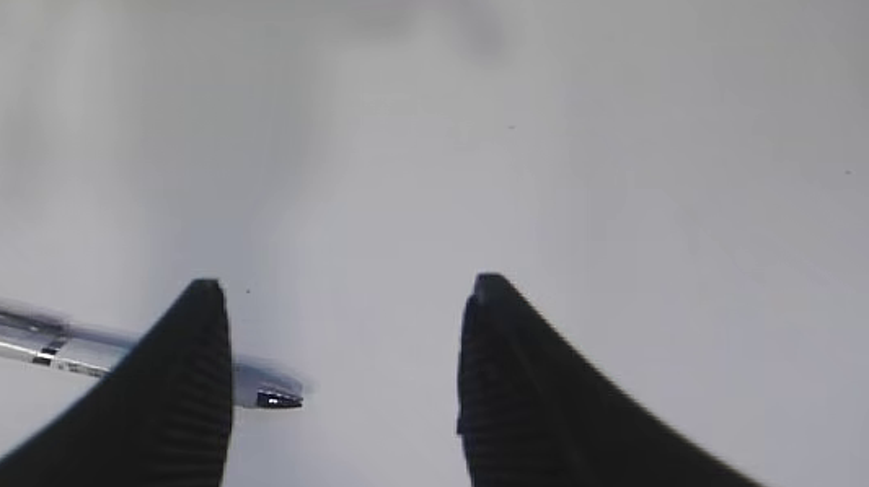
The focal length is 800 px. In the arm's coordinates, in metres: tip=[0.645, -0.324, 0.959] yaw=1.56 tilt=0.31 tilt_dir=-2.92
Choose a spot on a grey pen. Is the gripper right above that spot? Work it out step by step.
Grey pen: at (5, 329)
Where the gripper would land: (368, 143)
Error right in the picture ≈ -0.128 m
Error up in the picture ≈ -0.065 m
Picture right, in the arm's axes = (cos(yaw), sin(yaw)) = (cos(1.56), sin(1.56)) = (0.011, 1.000)
Picture up, in the arm's axes = (-sin(yaw), cos(yaw)) = (-1.000, 0.011)
Move = error right × picture right + error up × picture up = -0.128 × (0.011, 1.000) + (-0.065) × (-1.000, 0.011) = (0.064, -0.129) m
New position = tip + move = (0.645, -0.324) + (0.064, -0.129) = (0.709, -0.453) m
Length of the move = √(0.064² + (-0.129)²) = 0.144 m
Lined up (within 0.02 m)? 0.144 ≥ 0.02, so no
